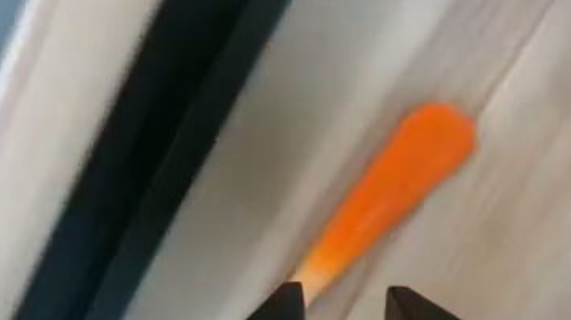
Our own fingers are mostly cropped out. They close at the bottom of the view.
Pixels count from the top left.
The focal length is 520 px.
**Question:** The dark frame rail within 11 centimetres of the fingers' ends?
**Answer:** yes

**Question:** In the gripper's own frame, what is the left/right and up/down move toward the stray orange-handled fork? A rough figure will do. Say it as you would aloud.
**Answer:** one centimetre to the right, two centimetres up

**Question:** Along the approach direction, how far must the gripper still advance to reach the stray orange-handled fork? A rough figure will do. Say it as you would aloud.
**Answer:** two centimetres

